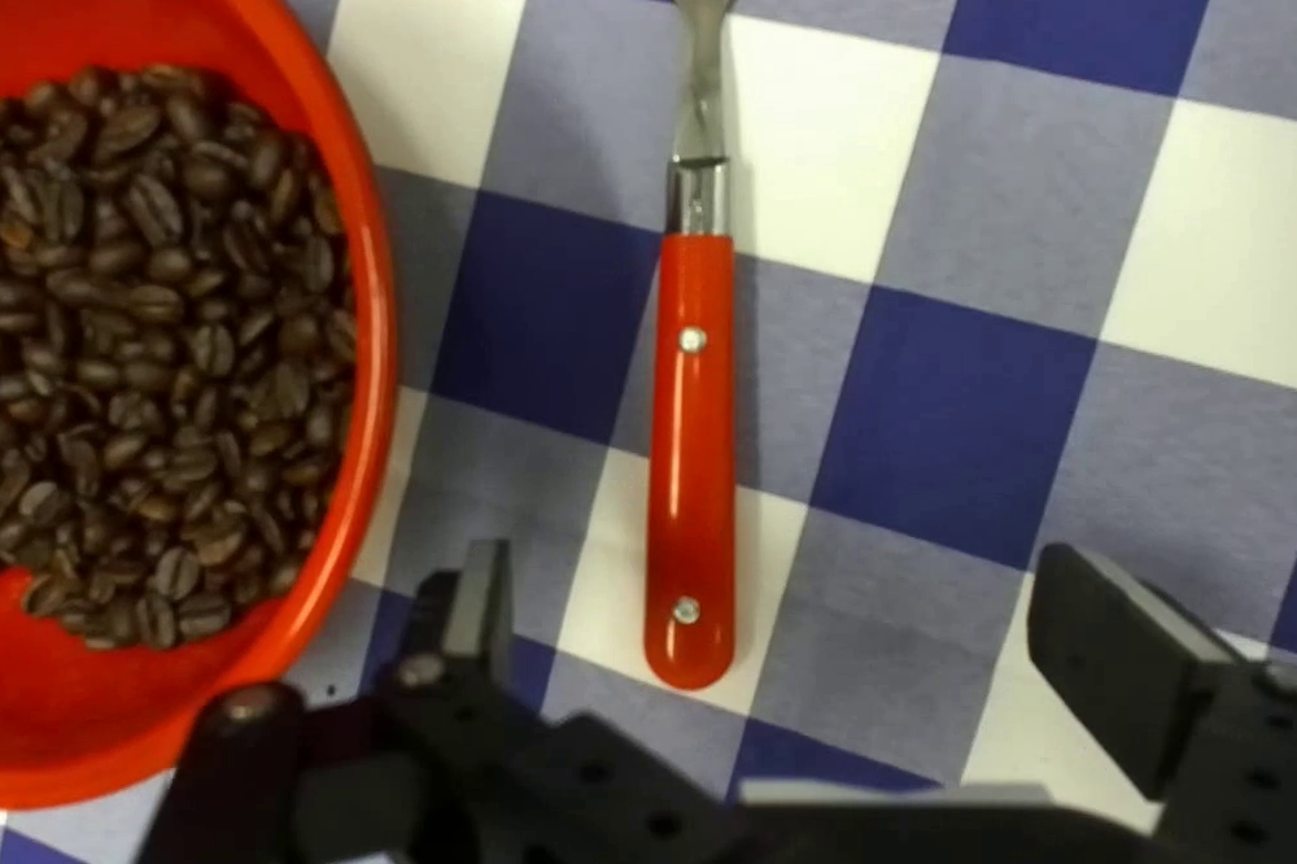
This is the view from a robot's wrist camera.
Query: Next: overall length of the handle.
Result: 0.08 m
